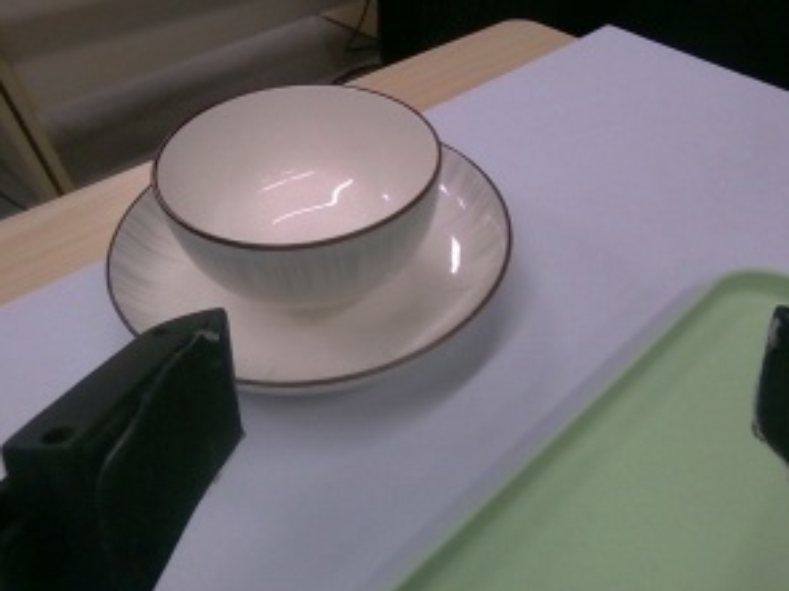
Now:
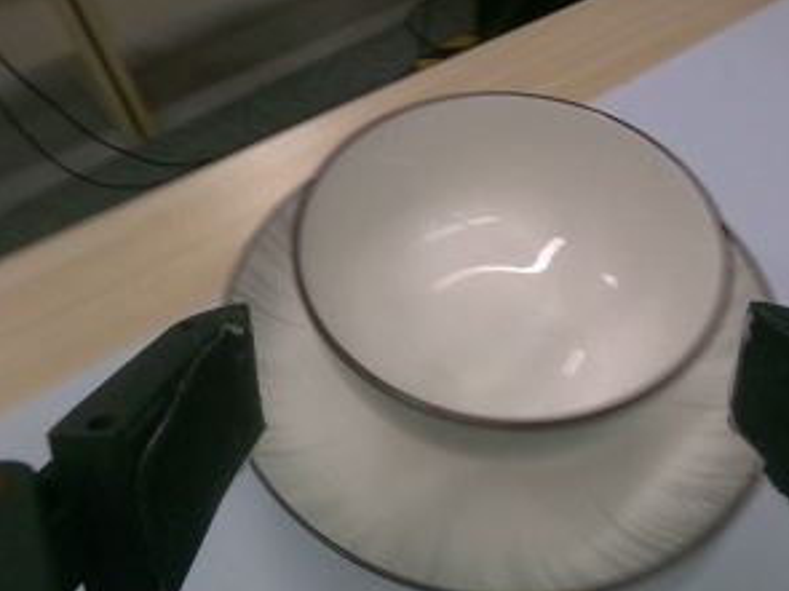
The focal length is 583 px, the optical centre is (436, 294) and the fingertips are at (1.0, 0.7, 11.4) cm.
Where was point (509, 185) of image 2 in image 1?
[320, 149]
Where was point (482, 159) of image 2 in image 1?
[298, 130]
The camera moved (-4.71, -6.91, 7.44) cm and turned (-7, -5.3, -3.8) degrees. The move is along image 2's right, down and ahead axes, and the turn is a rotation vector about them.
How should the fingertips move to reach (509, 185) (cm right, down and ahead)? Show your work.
Match in image 1: (320, 149)
Lens distortion: small
Without the rotation = (320, 149) rotated by (7, 5.3, 3.8) degrees = (384, 67)
Shift in x = 384 - 509 = -125 px
Pixels from centre = 384 - 436 = -52 px
Depth = (focal length · move right - pixels from centre · move ahead) / shift = (583 · (-4.71) - (-52) · 7.44) / (-125) = (-2745.93 - (-386.88)) / (-125) = -2359.05 / (-125) = 18.9 cm
Right of the camera = (x - centre x) · depth / focal length = (509 - 436) · 18.9 / 583 = 2.4 cm
Down from the camera = (y - centre y) · depth / focal length = (185 - 294) · 18.9 / 583 = -3.5 cm
From the fingertips = (right, down, depth) - fingertips = (2.4, -3.5, 18.9) - (1.0, 0.7, 11.4) = (1.4, -4.2, 7.5) cm
Would closing now pinch that exact spot? no
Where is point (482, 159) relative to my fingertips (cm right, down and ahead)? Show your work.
Match in image 1: (298, 130)
Lens distortion: small
Without the rotation = (298, 130) rotated by (7, 5.3, 3.8) degrees = (363, 46)
Shift in x = 363 - 482 = -119 px
Pixels from centre = 363 - 436 = -73 px
Depth = (focal length · move right - pixels from centre · move ahead) / shift = (583 · (-4.71) - (-73) · 7.44) / (-119) = (-2745.93 - (-543.12)) / (-119) = -2202.81 / (-119) = 18.5 cm
Right of the camera = (x - centre x) · depth / focal length = (482 - 436) · 18.5 / 583 = 1.5 cm
Down from the camera = (y - centre y) · depth / focal length = (159 - 294) · 18.5 / 583 = -4.3 cm
From the fingertips = (right, down, depth) - fingertips = (1.5, -4.3, 18.5) - (1.0, 0.7, 11.4) = (0.5, -5.0, 7.1) cm
Would closing now pinch that exact spot? no
